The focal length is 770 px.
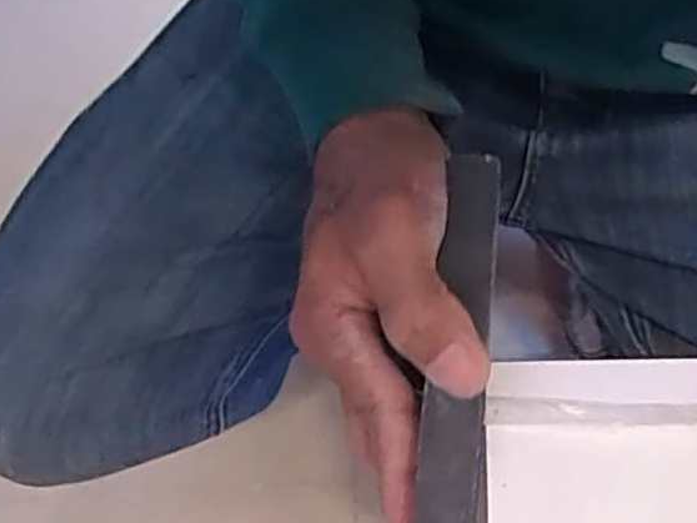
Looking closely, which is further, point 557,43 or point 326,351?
point 557,43

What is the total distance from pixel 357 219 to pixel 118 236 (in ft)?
0.593

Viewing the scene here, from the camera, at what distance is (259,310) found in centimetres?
42.5

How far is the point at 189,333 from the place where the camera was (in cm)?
41.1

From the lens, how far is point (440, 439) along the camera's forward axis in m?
0.254

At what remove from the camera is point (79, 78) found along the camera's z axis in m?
1.600

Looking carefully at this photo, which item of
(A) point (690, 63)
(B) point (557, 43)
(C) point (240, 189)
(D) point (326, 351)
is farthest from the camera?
(C) point (240, 189)

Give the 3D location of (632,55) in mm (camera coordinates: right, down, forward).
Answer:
(128, -91, 345)

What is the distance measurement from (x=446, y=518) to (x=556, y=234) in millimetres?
210

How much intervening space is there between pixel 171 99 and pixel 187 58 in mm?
23

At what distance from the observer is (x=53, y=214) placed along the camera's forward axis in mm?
417

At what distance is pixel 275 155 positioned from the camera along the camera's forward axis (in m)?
0.410

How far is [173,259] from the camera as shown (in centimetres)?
40.5

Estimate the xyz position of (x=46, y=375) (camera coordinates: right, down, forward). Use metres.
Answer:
(-0.146, 0.059, 0.398)

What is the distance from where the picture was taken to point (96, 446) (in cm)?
41.3

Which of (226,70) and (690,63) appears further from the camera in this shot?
(226,70)

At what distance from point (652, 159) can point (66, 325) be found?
30.0 centimetres

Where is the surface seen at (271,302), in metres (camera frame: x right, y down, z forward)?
(-0.040, 0.025, 0.427)

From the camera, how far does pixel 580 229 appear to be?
15.76 inches

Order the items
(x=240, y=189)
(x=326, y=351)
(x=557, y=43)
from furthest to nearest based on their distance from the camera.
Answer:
(x=240, y=189) → (x=557, y=43) → (x=326, y=351)

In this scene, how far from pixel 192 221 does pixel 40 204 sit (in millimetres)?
79

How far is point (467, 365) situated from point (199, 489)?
390 millimetres

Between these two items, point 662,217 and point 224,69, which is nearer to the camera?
point 662,217
